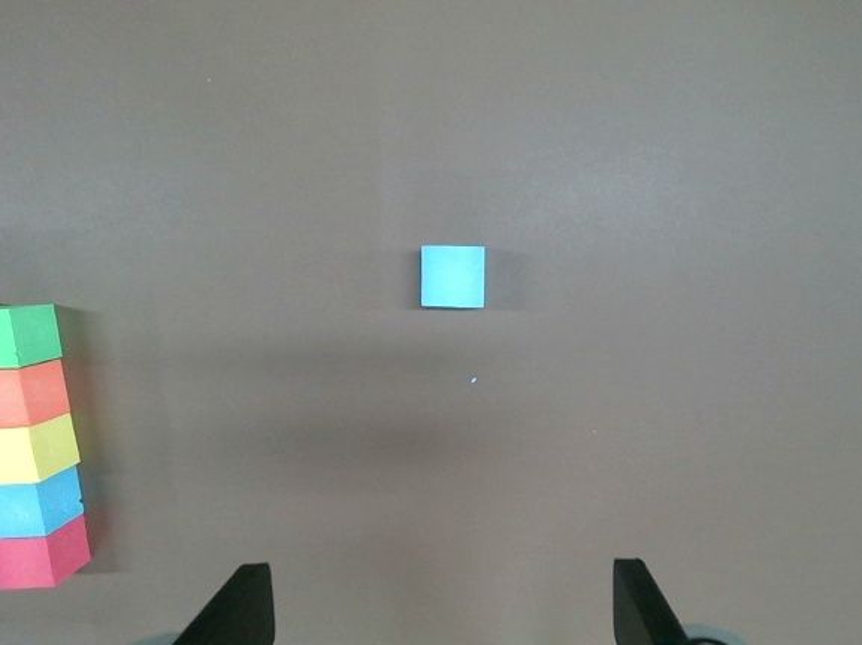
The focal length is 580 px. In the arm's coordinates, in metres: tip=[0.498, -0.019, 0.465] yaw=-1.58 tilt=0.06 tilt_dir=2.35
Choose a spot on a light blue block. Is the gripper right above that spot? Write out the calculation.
Light blue block: pixel (453, 269)
Spot straight below the gripper: (486, 345)
Error right in the picture ≈ -0.029 m
Error up in the picture ≈ 0.082 m
Picture right, in the arm's axes = (cos(yaw), sin(yaw)) = (cos(-1.58), sin(-1.58)) = (-0.009, -1.000)
Picture up, in the arm's axes = (-sin(yaw), cos(yaw)) = (1.000, -0.009)
Move = error right × picture right + error up × picture up = -0.029 × (-0.009, -1.000) + 0.082 × (1.000, -0.009) = (0.082, 0.028) m
Goal = tip + move = (0.498, -0.019) + (0.082, 0.028) = (0.580, 0.009) m
Length of the move = √(0.082² + 0.028²) = 0.087 m
Lined up (within 0.02 m)? 0.087 ≥ 0.02, so no
